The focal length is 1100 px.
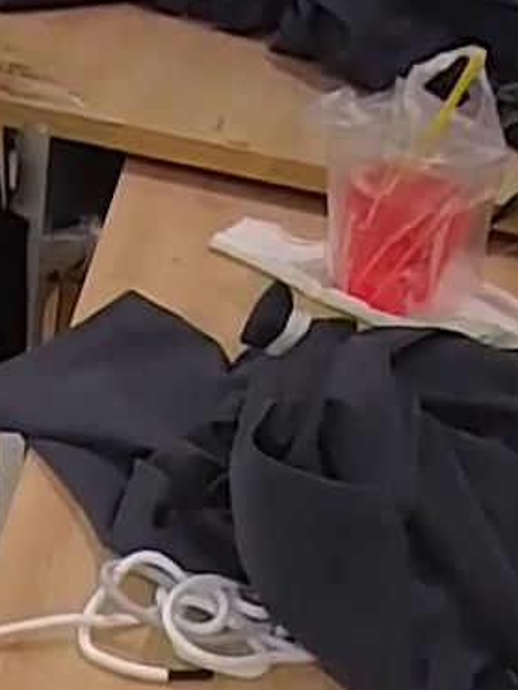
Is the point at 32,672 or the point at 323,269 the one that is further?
the point at 323,269

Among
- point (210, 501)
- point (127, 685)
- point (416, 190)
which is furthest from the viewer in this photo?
point (416, 190)

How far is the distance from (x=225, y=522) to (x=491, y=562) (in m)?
0.141

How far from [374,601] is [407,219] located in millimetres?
390

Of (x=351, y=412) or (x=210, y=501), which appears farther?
(x=210, y=501)

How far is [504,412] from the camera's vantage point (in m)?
0.632

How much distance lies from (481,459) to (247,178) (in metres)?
0.513

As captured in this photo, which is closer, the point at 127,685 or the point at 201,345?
the point at 127,685

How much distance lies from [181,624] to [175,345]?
26.3 centimetres

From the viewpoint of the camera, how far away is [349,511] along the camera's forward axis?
1.735ft

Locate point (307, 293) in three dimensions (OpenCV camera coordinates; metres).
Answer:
(0.038, -0.040, 0.890)

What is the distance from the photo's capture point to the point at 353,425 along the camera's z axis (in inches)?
20.91

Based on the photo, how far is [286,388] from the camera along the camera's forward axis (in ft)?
1.967

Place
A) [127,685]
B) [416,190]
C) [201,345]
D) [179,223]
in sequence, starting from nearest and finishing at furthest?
1. [127,685]
2. [201,345]
3. [416,190]
4. [179,223]

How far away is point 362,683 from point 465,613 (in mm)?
63

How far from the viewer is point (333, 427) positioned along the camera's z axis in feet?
1.758

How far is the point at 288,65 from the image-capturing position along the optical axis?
4.179ft

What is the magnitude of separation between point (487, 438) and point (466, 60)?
0.326 meters

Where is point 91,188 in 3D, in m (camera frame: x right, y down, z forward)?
(-0.188, -0.176, 1.245)

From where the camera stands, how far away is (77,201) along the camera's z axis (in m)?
1.293

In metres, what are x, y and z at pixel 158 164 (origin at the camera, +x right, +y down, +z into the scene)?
(-0.094, -0.168, 1.040)

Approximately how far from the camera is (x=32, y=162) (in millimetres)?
1304

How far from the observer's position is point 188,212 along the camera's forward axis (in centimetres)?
106.1
